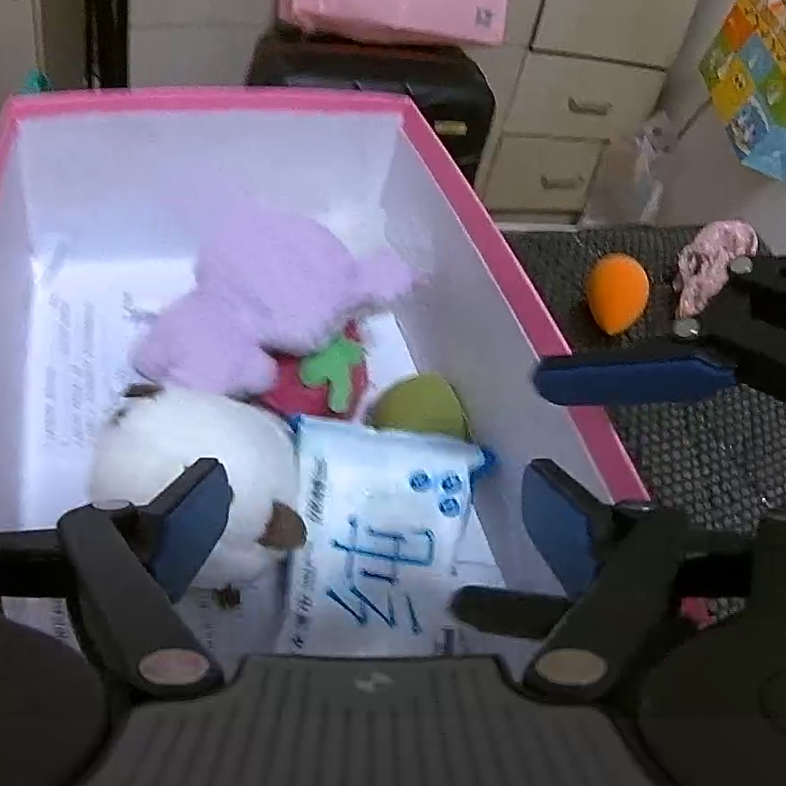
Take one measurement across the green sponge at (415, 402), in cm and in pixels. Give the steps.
Actual span: about 4.0 cm
Edges: (377, 397), (465, 409)
Span in pixels = sqrt((465 - 377)^2 + (409 - 397)^2) = 89 px
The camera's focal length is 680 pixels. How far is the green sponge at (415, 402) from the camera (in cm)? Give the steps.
Depth = focal length * actual span / span in pixels = 680 * 4.0 / 89 = 30.6 cm
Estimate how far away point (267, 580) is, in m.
0.25
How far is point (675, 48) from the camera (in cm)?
121.8
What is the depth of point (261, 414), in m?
0.25
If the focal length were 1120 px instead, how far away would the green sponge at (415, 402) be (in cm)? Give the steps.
Depth = focal length * actual span / span in pixels = 1120 * 4.0 / 89 = 50.3 cm
